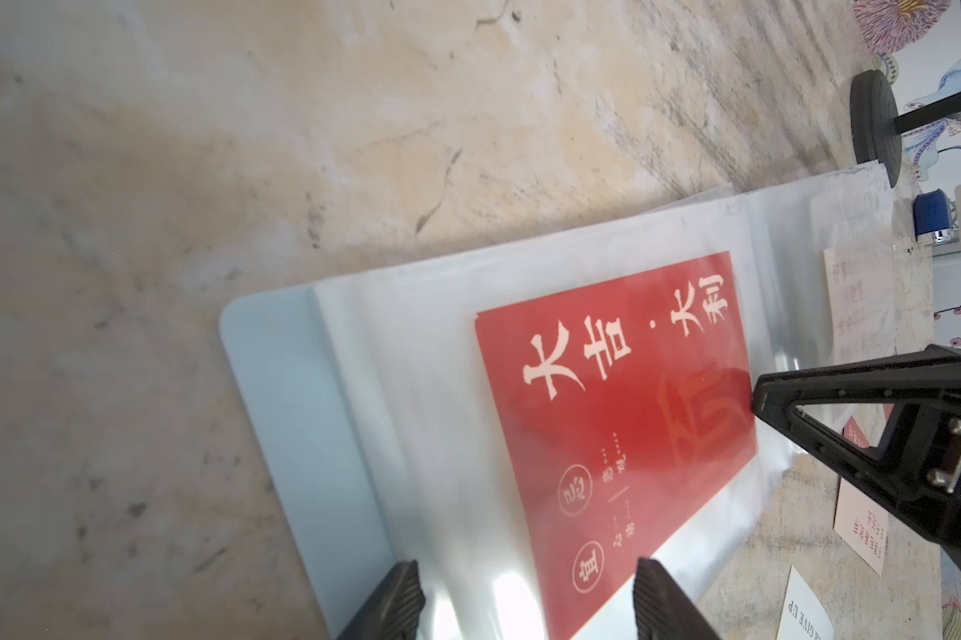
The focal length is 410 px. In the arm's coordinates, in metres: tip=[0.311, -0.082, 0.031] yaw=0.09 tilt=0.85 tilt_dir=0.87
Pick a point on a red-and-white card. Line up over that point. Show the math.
Red-and-white card: at (618, 372)
Where the gripper would land: (499, 567)
Error right in the image ≈ 0.043 m
Error up in the image ≈ 0.048 m
Image right, in the arm's axes = (cos(yaw), sin(yaw)) = (cos(0.09), sin(0.09)) = (0.996, 0.090)
Image up, in the arm's axes = (-sin(yaw), cos(yaw)) = (-0.090, 0.996)
Move = error right · image right + error up · image up = 0.043 · (0.996, 0.090) + 0.048 · (-0.090, 0.996) = (0.039, 0.052) m
New position = tip + move = (0.311, -0.082) + (0.039, 0.052) = (0.350, -0.030) m
Length of the move = √(0.039² + 0.052²) = 0.065 m
Lined up already (within 0.02 m)? 0.065 ≥ 0.02, so no
